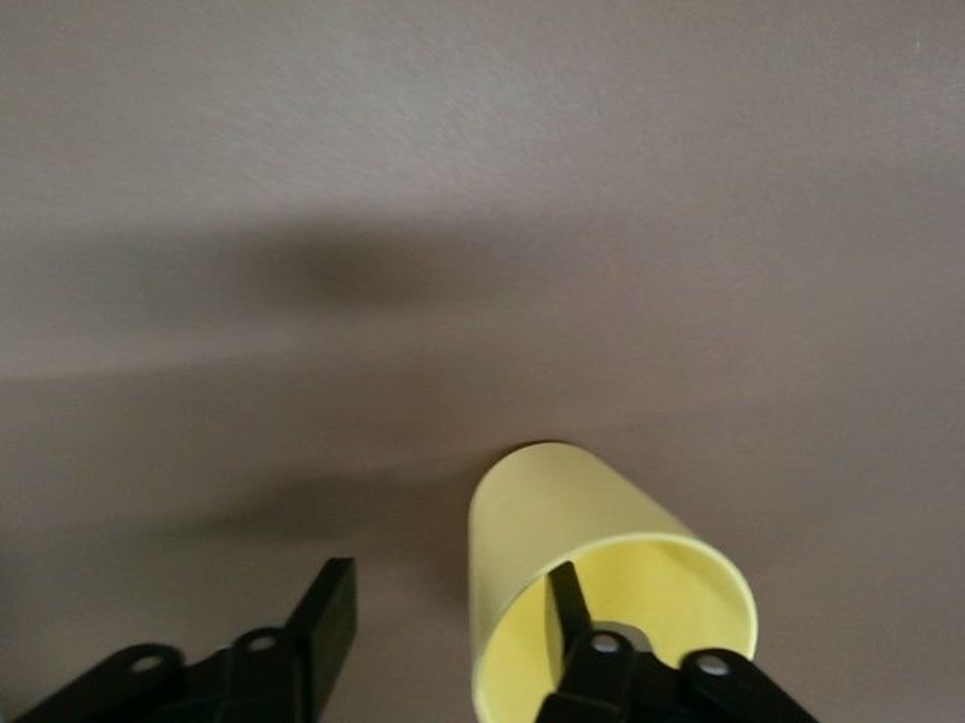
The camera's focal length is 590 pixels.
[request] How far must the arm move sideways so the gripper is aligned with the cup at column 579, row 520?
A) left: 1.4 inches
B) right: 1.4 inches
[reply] B) right: 1.4 inches
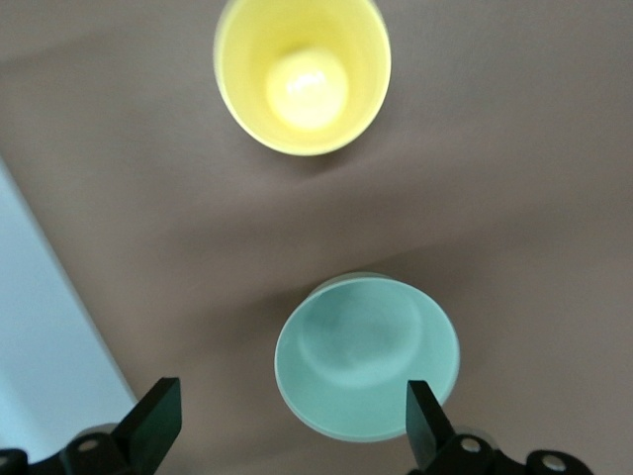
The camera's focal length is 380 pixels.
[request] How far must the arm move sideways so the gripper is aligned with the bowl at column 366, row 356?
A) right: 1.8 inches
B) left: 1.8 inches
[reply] A) right: 1.8 inches
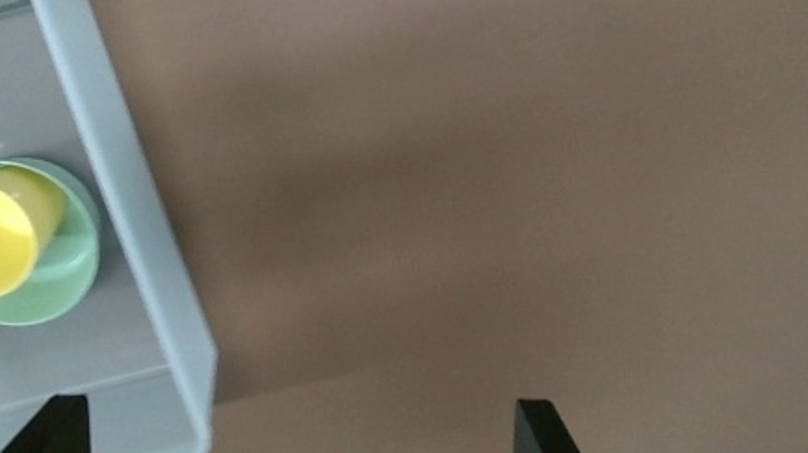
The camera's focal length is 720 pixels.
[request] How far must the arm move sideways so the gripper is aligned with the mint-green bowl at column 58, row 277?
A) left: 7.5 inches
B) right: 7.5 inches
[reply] A) left: 7.5 inches
